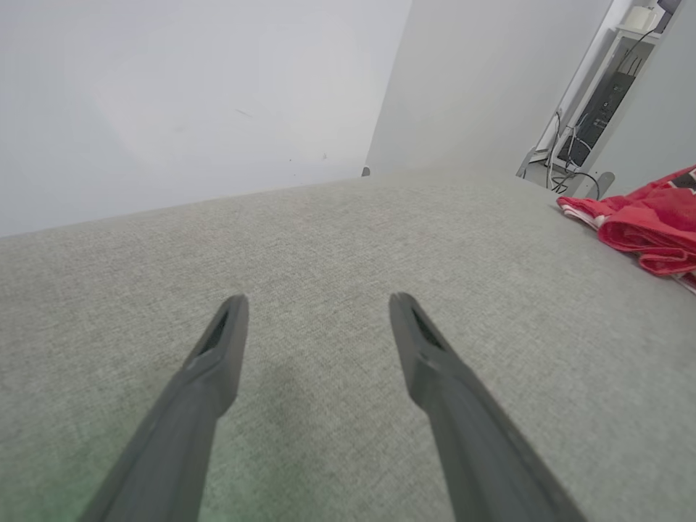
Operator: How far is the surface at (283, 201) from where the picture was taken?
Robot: 255 mm
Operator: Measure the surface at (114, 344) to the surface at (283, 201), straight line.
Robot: 156 mm
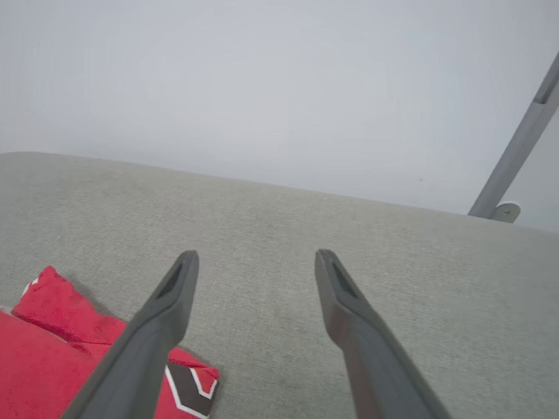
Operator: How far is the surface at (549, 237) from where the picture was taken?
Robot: 376 mm
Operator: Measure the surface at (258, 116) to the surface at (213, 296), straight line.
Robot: 351 mm
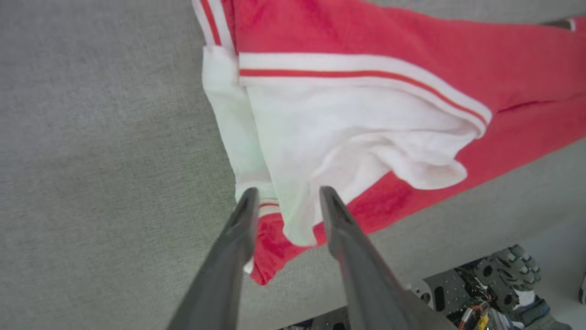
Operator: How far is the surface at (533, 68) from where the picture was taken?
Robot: 191 mm
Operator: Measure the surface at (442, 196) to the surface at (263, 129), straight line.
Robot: 161 mm
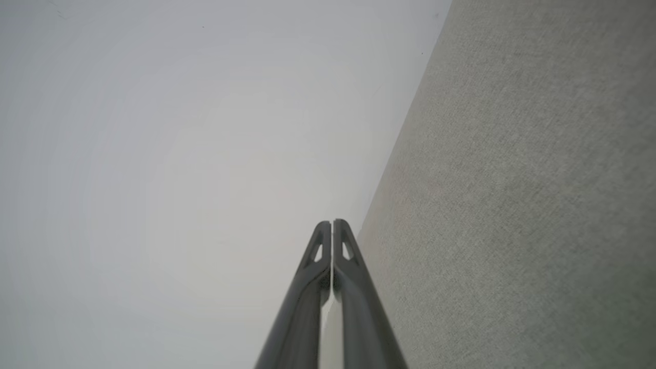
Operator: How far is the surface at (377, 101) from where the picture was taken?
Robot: 541 mm
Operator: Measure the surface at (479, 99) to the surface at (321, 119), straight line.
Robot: 378 mm
